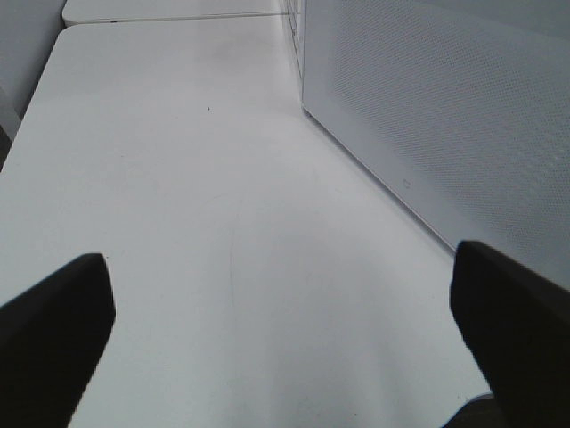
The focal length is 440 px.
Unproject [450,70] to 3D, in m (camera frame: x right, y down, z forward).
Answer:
(0.119, -0.088, 0.315)

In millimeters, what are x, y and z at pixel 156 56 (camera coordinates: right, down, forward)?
(-179, -194, 622)

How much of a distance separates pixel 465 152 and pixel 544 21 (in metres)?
0.109

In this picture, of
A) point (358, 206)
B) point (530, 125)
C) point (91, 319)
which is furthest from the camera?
point (358, 206)

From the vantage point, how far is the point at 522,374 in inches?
3.60

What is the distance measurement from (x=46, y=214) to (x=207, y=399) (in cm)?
25.0

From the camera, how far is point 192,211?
1.448 feet

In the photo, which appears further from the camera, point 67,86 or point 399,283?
point 67,86

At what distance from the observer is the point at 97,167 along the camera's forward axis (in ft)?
1.585

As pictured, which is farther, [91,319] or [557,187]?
[557,187]

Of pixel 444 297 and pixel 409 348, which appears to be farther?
pixel 444 297

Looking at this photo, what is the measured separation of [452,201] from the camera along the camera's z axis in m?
0.368

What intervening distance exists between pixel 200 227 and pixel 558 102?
0.308 meters

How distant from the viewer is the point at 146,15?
69.2cm

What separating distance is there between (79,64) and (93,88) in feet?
0.209

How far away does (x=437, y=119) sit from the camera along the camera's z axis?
1.132 feet

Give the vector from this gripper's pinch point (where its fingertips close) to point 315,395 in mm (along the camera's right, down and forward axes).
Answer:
(24, 117, 207)

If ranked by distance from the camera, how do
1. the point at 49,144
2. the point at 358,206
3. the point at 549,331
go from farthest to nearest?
1. the point at 49,144
2. the point at 358,206
3. the point at 549,331

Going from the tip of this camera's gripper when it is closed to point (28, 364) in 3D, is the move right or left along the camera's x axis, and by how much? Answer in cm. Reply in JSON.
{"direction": "left", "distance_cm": 5.0}

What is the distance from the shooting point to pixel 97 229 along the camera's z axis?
0.428 metres

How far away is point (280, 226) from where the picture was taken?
0.429m

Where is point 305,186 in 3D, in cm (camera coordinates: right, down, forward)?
(2.3, -0.8, 46.3)

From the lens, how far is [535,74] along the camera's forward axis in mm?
262

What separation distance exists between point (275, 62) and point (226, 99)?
0.332 feet

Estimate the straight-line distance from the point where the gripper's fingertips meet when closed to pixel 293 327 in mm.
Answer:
253

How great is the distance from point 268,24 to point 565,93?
50.6cm

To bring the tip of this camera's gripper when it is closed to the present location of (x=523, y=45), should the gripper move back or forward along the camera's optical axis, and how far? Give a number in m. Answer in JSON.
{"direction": "forward", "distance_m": 0.141}
